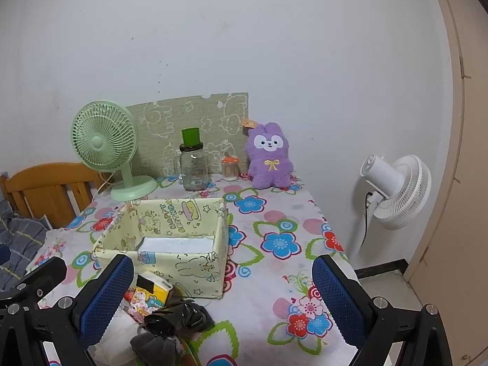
To put the white floor fan seen at (x=395, y=190) at the black crumpled bag seen at (x=186, y=313), which way in the frame must it move? Select up or down.
1. up
2. down
2.
The purple plush bunny stays where it is. Does the yellow cartoon tissue pack seen at (x=151, y=296) need to be moved left or right to reach it?
1. left
2. right
2.
From the camera's view, does the green desk fan seen at (x=109, y=144) sit to the right or to the left of the pale yellow fabric box seen at (x=189, y=263)?
1. left
2. right
1.
